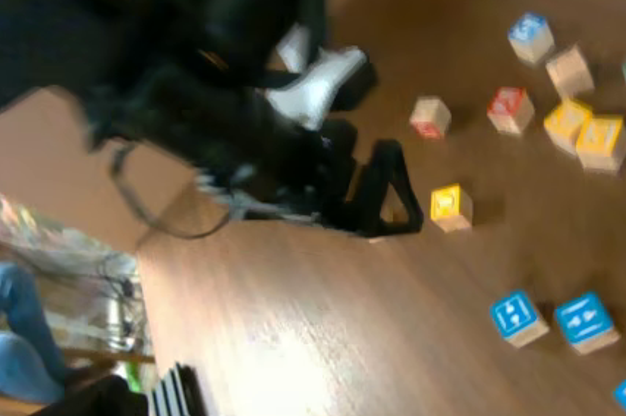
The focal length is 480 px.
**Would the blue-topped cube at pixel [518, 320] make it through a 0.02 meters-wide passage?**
No

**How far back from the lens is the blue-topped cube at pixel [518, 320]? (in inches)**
14.5 inches

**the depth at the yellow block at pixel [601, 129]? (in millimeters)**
396 millimeters

